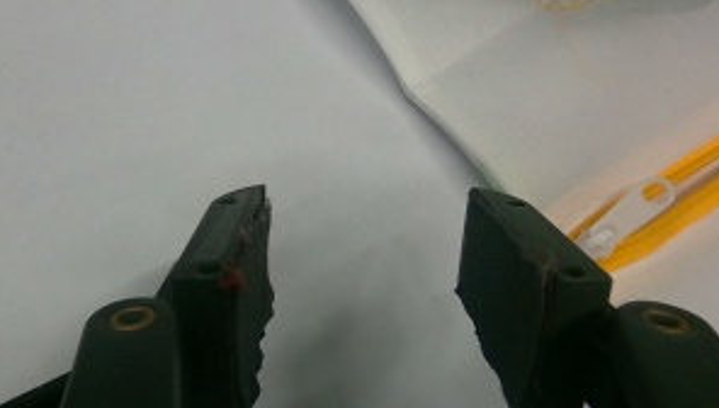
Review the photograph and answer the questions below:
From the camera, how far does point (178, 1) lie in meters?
0.18

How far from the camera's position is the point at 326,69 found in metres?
0.17

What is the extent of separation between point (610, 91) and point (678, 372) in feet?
0.43

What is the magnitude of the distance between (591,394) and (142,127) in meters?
0.14

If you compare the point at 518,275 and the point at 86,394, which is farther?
the point at 518,275

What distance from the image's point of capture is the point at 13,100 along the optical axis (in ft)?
0.51

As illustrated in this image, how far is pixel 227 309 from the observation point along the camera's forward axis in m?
0.07

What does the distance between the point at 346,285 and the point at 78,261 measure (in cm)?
7.1

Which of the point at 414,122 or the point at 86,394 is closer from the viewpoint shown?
the point at 86,394

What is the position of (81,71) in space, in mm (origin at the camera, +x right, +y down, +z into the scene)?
(-89, -42, 162)

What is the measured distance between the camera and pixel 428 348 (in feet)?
0.43

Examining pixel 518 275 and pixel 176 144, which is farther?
pixel 176 144

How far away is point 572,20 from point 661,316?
142 millimetres

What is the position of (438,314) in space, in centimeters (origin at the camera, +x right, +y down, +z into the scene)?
(2.0, 2.8, 13.7)

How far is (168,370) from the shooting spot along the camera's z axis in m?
0.06

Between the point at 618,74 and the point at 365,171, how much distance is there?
0.09 metres

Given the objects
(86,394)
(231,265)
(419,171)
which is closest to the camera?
(86,394)

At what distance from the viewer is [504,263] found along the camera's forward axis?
8.7 cm

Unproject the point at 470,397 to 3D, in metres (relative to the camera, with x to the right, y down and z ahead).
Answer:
(0.026, 0.046, 0.127)

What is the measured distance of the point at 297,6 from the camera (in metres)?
0.18

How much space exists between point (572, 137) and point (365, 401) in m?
0.10

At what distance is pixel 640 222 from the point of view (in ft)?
0.50

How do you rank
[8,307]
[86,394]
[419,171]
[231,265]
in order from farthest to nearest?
[419,171], [8,307], [231,265], [86,394]
